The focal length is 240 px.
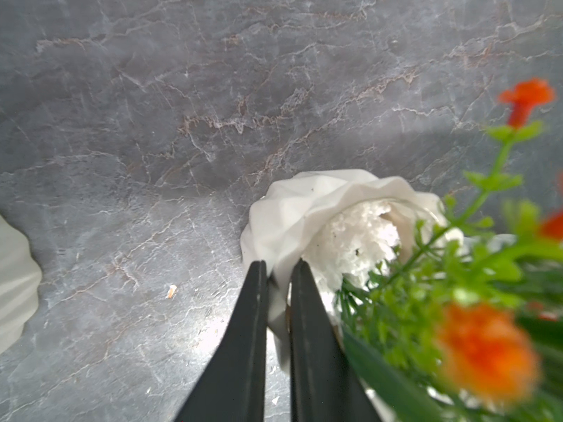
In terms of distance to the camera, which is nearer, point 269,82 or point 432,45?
point 269,82

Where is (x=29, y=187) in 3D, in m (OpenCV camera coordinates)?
(-0.141, -0.012, 0.120)

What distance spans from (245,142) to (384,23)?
0.16 metres

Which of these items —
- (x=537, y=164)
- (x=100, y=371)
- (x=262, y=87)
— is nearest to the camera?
(x=100, y=371)

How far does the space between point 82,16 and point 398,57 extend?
9.26 inches

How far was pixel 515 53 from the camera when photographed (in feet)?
0.85

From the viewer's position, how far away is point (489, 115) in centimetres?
24.0

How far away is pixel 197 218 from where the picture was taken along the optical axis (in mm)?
148

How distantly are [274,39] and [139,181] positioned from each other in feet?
0.44

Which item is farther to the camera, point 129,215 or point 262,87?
point 262,87

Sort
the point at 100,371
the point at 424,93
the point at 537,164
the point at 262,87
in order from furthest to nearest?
the point at 537,164
the point at 424,93
the point at 262,87
the point at 100,371

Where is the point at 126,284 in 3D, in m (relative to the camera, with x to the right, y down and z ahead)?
(-0.093, 0.041, 0.134)

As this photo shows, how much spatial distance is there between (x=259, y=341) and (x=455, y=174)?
0.762ft

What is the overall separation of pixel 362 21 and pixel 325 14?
0.03 meters

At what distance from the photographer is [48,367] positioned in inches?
4.78

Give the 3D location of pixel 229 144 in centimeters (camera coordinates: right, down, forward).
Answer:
(-3.6, -4.3, 15.8)

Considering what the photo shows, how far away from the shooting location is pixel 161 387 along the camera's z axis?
0.456ft

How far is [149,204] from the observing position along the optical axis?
0.458 ft

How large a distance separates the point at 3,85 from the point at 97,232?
0.09 metres

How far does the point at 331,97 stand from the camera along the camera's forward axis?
18.6cm

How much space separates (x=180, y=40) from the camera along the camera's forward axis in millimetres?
151

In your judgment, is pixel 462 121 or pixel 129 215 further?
pixel 462 121

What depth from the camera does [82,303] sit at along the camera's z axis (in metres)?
0.13
